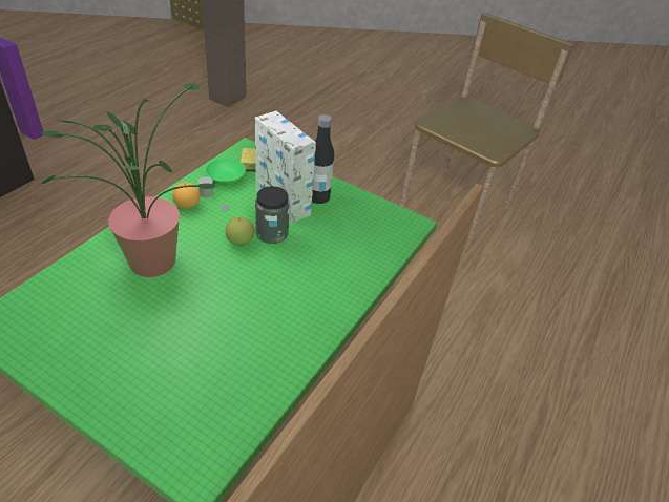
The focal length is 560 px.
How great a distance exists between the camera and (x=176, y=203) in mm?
1353

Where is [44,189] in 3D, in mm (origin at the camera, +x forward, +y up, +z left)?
(2650, 290, 1369)

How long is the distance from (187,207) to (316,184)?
320 mm

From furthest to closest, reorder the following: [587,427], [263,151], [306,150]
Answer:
[587,427], [263,151], [306,150]

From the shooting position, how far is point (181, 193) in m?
1.34

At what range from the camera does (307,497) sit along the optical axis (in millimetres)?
1072

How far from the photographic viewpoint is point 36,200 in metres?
2.59

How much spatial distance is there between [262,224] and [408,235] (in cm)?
36.1

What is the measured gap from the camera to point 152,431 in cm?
95.4

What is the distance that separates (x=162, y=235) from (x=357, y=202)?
53.6 centimetres

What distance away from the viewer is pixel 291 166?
1268 millimetres

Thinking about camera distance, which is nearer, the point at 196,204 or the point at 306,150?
the point at 306,150

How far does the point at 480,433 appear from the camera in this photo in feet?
6.26

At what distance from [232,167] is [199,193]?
0.17 meters

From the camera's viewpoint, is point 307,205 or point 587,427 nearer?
point 307,205

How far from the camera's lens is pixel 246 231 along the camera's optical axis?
1.27m

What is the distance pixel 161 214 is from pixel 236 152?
0.47m

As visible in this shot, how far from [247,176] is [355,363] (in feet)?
2.39

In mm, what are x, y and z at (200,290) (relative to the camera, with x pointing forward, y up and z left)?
(1194, -84, 286)

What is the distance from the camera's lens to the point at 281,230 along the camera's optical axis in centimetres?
129.5

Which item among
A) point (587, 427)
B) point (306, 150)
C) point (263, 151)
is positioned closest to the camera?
point (306, 150)

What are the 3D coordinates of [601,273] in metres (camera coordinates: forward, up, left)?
(2.546, -0.102, -1.209)
